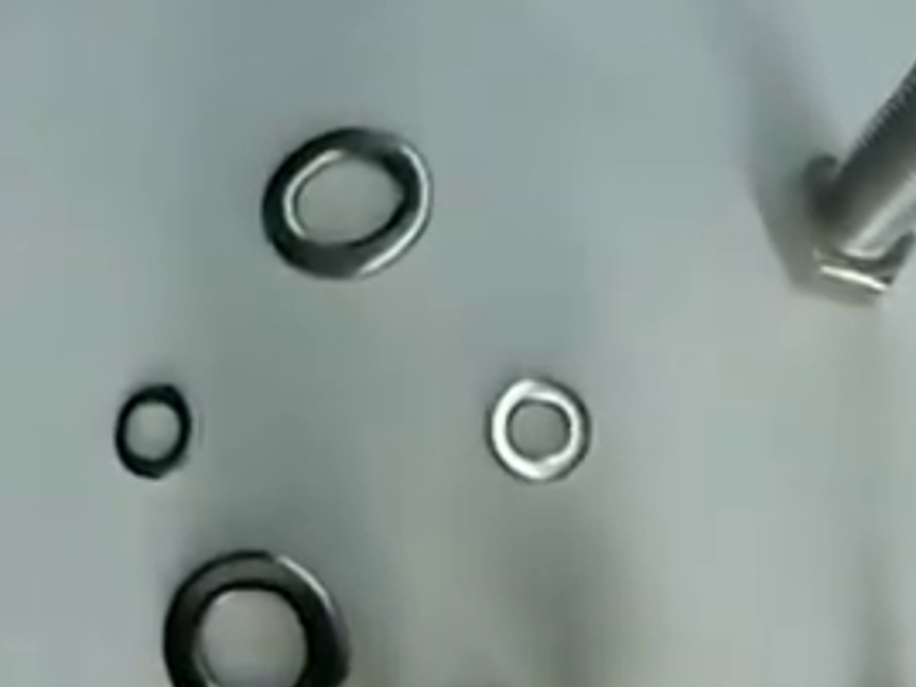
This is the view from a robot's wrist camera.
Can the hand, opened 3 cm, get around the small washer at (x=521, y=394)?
yep
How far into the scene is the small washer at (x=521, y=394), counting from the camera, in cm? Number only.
13.4
